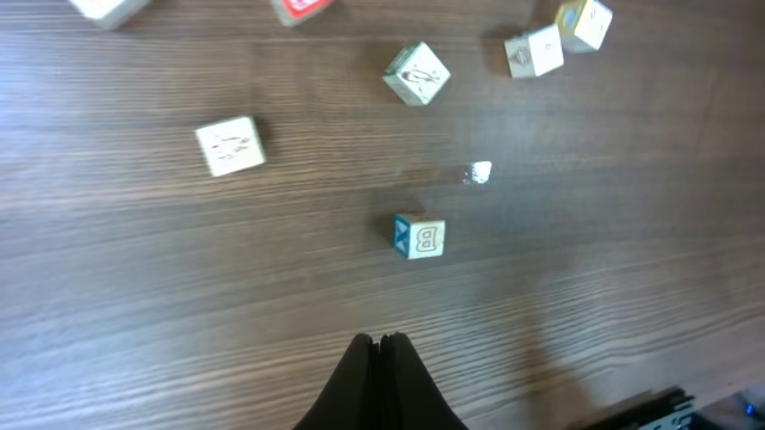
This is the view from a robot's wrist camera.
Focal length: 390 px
1. In image coordinates where x increases rightward, what sign, negative or positive, does the horizontal displacement from the pale wooden cube located at 418,227 to the cream cube located at 230,141 have?
negative
2. Is the cream cube located at 230,141 closer to the image's left edge than to its right edge?
yes
3. Tearing strips off a print of this image starting at its bottom, which of the pale wooden cube located at 418,227 or the cream cube located at 230,141 is torn away first?
the pale wooden cube
